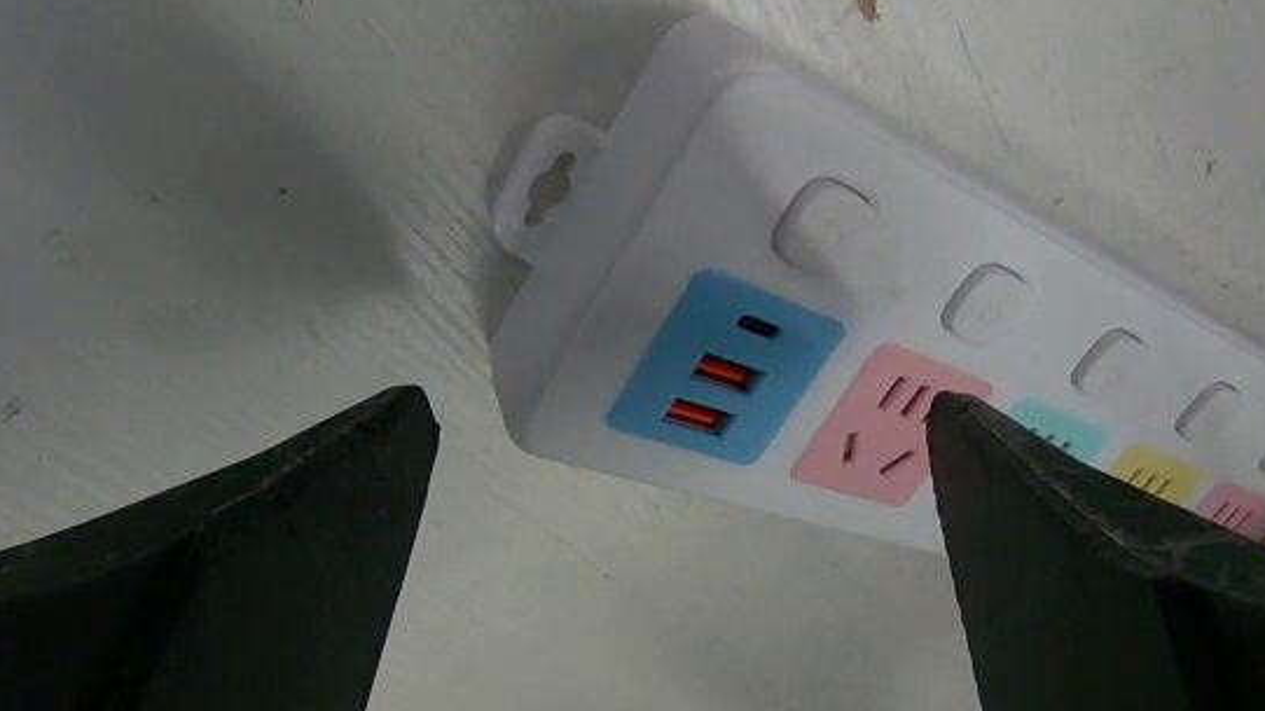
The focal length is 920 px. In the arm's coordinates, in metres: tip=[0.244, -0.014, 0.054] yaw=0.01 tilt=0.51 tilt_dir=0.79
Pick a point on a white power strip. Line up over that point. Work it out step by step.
White power strip: pixel (756, 293)
Going straight down, the gripper lands at: (657, 378)
Gap right in the image ≈ 0.018 m
Gap up in the image ≈ 0.013 m
Image right, in the arm's axes = (cos(yaw), sin(yaw)) = (cos(0.01), sin(0.01)) = (1.000, 0.010)
Image up, in the arm's axes = (-sin(yaw), cos(yaw)) = (-0.010, 1.000)
Move = gap right × image right + gap up × image up = 0.018 × (1.000, 0.010) + 0.013 × (-0.010, 1.000) = (0.018, 0.013) m
Target = tip + move = (0.244, -0.014) + (0.018, 0.013) = (0.262, -0.001) m
Distance to move = √(0.018² + 0.013²) = 0.022 m
Lined up already (within 0.02 m)? 0.022 ≥ 0.02, so no
